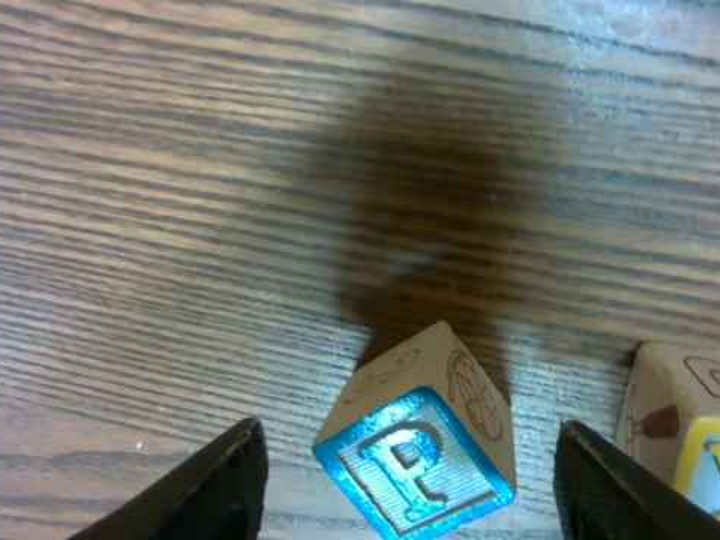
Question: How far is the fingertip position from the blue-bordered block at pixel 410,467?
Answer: 7 mm

